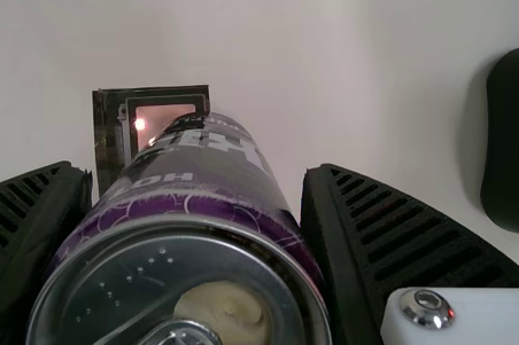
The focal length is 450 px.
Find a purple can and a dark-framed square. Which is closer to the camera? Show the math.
Purple can: pixel (181, 264), depth ≈ 8.3 cm
Dark-framed square: pixel (161, 115), depth ≈ 22.7 cm
Compare the depths: 8.3 < 22.7
Closer to the camera: purple can
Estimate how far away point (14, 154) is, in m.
0.231
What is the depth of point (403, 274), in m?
0.081
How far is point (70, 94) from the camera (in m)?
0.227
